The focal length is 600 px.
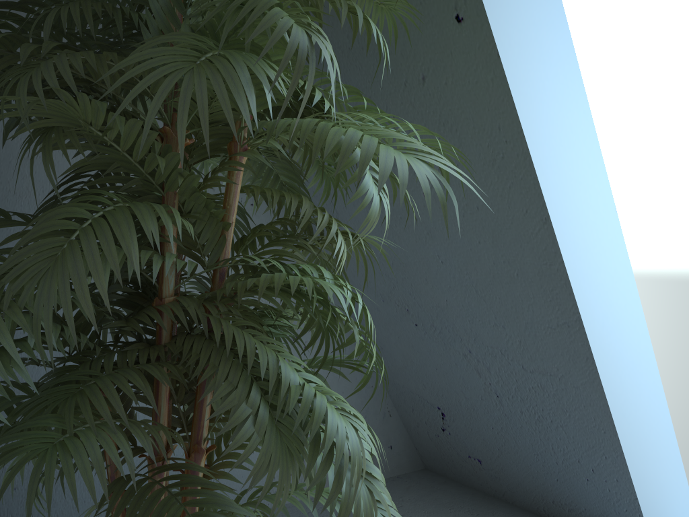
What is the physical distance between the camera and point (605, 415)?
73.8 inches

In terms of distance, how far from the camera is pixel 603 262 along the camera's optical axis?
1.78m

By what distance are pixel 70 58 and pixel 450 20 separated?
101 centimetres

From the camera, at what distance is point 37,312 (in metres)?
0.66

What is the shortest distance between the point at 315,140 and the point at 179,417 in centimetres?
60

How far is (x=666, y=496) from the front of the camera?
7.08 feet

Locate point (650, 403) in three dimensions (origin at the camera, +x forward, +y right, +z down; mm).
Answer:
(2040, 1048, 496)

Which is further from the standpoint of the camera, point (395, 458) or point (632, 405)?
point (395, 458)

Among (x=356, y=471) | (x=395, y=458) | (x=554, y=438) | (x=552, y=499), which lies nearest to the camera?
(x=356, y=471)

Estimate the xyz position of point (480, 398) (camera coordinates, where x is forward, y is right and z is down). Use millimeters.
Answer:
(2298, 525, 540)

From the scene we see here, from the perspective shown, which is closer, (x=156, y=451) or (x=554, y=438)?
(x=156, y=451)

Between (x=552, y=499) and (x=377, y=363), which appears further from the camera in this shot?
(x=552, y=499)

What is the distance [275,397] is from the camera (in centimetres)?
82

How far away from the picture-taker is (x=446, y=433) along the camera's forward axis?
8.65ft

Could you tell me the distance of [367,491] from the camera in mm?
808

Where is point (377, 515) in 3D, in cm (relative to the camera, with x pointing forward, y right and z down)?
(89, 5, 38)

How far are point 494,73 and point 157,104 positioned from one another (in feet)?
3.55

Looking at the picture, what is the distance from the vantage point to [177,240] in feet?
2.97

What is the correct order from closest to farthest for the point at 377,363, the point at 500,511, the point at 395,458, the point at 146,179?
the point at 146,179 → the point at 377,363 → the point at 500,511 → the point at 395,458

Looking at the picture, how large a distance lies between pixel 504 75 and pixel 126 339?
1.05m

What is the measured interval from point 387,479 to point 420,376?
63 cm

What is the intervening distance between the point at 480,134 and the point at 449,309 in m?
0.73

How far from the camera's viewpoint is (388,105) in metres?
1.75
